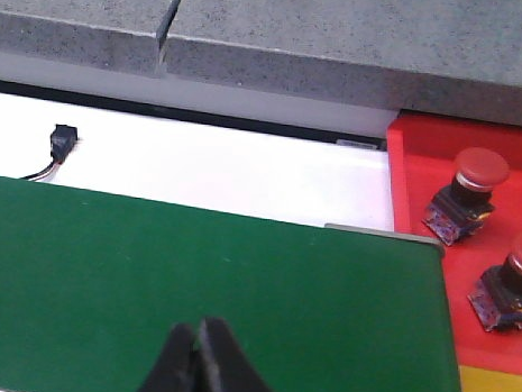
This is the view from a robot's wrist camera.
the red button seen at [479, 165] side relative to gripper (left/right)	right
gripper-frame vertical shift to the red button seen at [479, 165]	3.9 centimetres down
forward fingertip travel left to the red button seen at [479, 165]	29.6 centimetres
